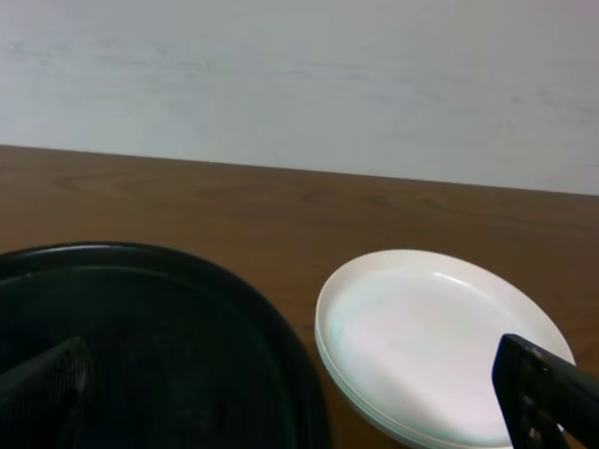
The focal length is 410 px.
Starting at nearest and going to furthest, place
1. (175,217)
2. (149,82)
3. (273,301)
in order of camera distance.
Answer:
(273,301) → (175,217) → (149,82)

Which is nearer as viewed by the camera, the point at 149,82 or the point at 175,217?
the point at 175,217

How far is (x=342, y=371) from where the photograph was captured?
0.294 metres

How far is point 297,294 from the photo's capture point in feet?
1.218

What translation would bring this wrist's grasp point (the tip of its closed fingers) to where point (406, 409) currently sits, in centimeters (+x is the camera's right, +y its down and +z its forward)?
(7.5, 9.1, 18.1)

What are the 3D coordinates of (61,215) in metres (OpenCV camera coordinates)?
(-0.272, -0.011, 0.452)

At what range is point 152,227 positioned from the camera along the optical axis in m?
0.445

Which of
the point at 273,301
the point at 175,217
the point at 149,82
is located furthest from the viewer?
the point at 149,82

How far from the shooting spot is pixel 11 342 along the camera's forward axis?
292mm

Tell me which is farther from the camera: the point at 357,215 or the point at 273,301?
the point at 357,215

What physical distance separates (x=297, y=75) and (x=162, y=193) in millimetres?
236

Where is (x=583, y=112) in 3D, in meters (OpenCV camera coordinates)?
(0.379, -0.149, 0.548)

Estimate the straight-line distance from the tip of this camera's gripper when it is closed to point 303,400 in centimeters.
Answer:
18.7

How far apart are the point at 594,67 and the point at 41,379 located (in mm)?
652

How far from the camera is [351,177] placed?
602 mm

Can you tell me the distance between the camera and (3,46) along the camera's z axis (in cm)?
53.4

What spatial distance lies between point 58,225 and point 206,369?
0.878ft

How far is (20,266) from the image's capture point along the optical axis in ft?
1.142

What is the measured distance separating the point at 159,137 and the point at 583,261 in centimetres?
56.9

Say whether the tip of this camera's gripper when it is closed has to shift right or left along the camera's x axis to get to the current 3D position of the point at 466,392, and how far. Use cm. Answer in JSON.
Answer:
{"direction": "right", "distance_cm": 12.2}

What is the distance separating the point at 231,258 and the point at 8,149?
0.441 m

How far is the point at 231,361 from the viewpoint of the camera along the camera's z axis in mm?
297

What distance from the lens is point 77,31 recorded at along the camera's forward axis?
0.520 meters

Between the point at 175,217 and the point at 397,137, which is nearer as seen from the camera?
the point at 175,217

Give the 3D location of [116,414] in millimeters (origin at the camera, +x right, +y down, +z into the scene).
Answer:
(-116, 121, 253)

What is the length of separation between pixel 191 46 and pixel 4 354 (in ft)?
1.357

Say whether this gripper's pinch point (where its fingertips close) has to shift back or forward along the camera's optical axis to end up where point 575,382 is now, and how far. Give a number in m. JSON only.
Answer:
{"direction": "back", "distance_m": 0.023}
